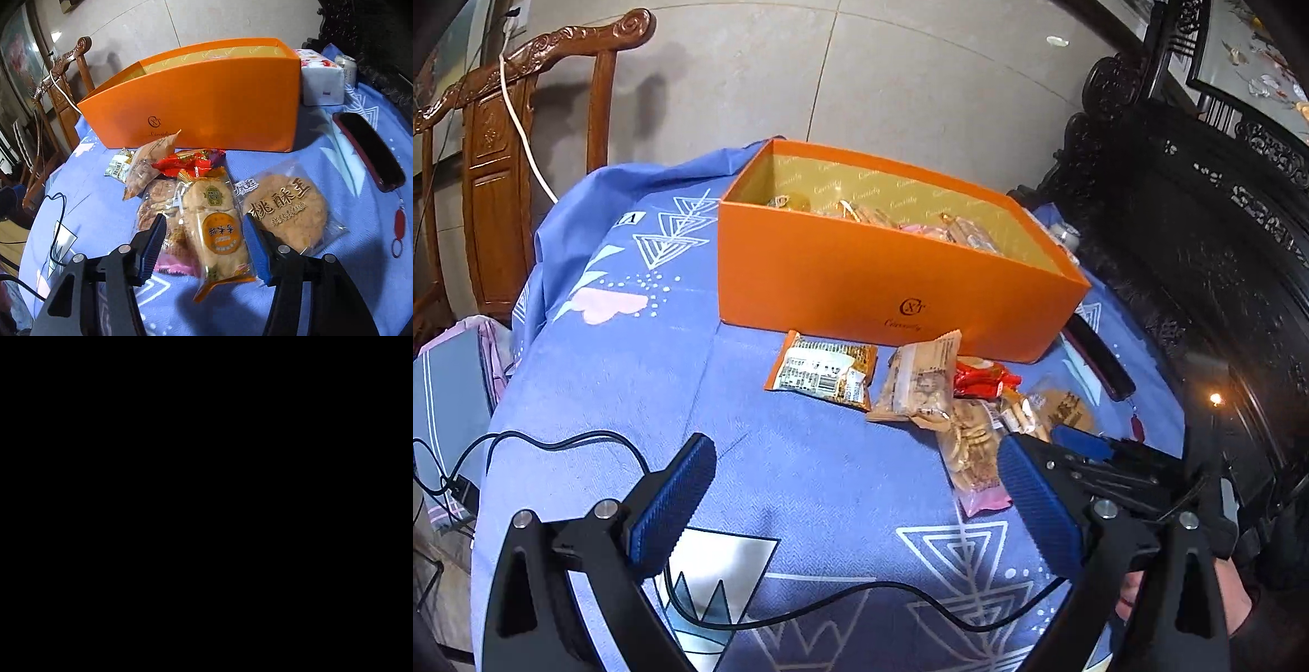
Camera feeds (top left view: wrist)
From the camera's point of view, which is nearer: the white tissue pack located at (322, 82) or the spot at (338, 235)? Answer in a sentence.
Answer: From the camera's viewpoint, the closer of the white tissue pack located at (322, 82) and the spot at (338, 235) is the spot at (338, 235).
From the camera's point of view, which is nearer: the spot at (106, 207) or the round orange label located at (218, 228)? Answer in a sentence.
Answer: From the camera's viewpoint, the closer of the spot at (106, 207) and the round orange label located at (218, 228) is the round orange label located at (218, 228).
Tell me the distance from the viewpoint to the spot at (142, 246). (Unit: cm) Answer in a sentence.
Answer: In camera coordinates, the spot at (142, 246) has a depth of 7.5 cm.
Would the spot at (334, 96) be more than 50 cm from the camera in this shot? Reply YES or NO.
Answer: NO
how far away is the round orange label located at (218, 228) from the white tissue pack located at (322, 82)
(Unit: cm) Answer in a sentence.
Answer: The 3D distance between the white tissue pack located at (322, 82) and the round orange label located at (218, 228) comes to 28.0 cm.
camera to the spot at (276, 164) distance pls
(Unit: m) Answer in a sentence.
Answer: The camera is separated from the spot at (276, 164) by 0.181 m.
